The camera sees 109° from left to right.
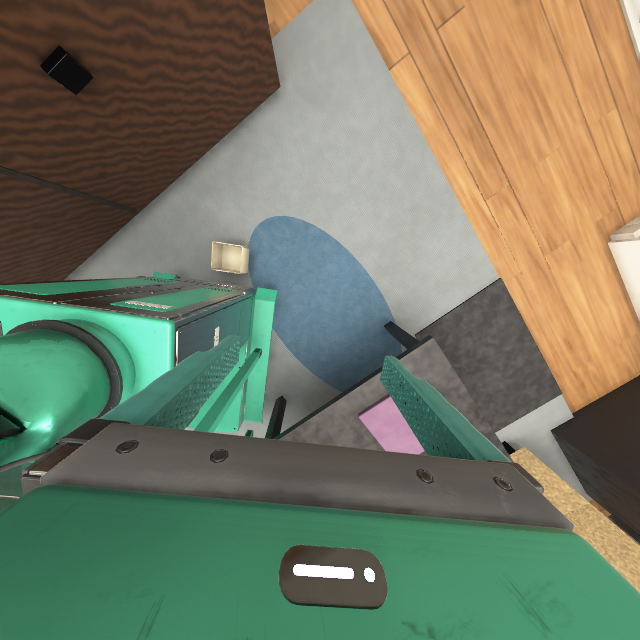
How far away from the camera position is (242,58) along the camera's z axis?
733 mm

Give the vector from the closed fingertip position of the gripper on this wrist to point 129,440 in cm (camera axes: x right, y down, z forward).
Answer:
(-4.6, -0.1, -14.2)

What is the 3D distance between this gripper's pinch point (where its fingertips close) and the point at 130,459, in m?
0.153

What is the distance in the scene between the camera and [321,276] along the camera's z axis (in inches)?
44.19

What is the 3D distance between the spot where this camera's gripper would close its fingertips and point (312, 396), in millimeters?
1138

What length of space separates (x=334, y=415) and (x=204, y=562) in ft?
2.780

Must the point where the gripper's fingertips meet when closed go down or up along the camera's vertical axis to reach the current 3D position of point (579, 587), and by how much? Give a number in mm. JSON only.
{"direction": "down", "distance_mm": 18}

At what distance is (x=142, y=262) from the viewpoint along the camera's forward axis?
3.578ft

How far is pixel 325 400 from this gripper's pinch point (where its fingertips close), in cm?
115.4

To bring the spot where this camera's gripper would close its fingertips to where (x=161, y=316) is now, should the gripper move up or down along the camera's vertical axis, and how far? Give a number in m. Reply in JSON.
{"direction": "up", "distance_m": 0.041}

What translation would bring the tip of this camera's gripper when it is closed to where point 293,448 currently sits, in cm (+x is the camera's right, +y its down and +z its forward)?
(-0.1, 0.4, -13.6)

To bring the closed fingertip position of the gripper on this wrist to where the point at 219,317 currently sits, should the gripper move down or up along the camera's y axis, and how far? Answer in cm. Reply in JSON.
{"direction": "up", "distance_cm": 4.1}

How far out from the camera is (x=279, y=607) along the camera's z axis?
0.036m

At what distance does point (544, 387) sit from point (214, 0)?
2.043 meters

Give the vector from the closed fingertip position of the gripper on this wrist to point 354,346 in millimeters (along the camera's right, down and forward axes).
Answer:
(189, 106, 1004)

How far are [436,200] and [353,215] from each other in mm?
389

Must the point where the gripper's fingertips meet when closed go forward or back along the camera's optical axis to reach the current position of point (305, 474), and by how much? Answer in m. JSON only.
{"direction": "back", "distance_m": 0.145}

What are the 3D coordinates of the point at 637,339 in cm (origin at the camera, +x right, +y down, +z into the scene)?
(175.4, 10.8, 126.3)

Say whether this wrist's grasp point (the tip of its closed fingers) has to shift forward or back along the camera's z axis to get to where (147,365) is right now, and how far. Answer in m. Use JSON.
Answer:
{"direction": "forward", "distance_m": 0.183}

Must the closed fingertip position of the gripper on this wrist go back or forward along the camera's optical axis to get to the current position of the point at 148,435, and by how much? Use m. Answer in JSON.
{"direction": "back", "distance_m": 0.140}
